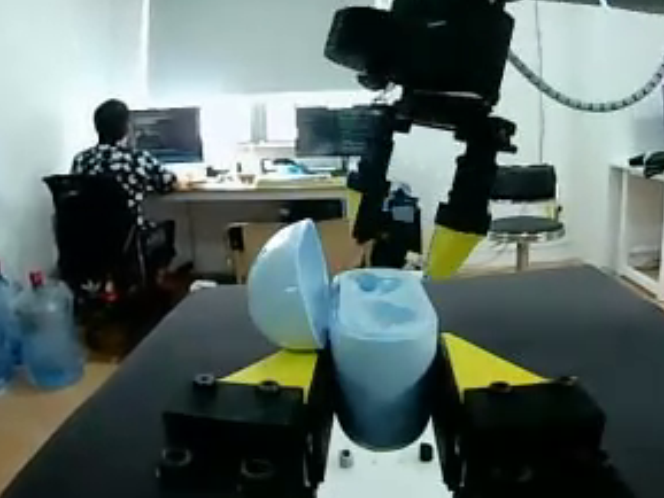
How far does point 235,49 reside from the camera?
2.801 meters

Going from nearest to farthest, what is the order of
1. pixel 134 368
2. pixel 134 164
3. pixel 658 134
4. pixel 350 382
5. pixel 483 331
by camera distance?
pixel 350 382 < pixel 134 368 < pixel 483 331 < pixel 134 164 < pixel 658 134

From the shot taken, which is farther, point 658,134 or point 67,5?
point 658,134

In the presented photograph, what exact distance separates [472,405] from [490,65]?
25.0 cm

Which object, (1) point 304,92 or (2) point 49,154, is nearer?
(2) point 49,154

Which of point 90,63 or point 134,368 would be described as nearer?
point 134,368

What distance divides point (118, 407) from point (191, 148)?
2.477 metres

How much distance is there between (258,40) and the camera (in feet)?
9.127

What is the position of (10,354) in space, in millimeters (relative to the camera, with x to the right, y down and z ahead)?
(-1397, 527, 1747)

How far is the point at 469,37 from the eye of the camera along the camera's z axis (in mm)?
264

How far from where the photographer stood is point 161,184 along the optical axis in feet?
7.548

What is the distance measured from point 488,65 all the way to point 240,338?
1.493 feet

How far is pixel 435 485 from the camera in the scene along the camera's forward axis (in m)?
0.312

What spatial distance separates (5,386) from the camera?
1.682 metres

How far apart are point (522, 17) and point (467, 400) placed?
307.0 centimetres

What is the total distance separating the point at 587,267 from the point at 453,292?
0.256 metres

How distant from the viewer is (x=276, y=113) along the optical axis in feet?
9.454

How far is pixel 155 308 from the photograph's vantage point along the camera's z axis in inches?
85.02

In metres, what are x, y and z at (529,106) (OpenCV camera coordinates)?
(1.238, -0.868, 2.757)

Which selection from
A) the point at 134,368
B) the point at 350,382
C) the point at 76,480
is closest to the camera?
the point at 350,382

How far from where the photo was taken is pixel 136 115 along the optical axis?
2.683 meters

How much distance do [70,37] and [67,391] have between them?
2.005 metres

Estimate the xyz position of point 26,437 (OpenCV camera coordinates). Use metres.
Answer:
(-1.093, 0.726, 1.396)
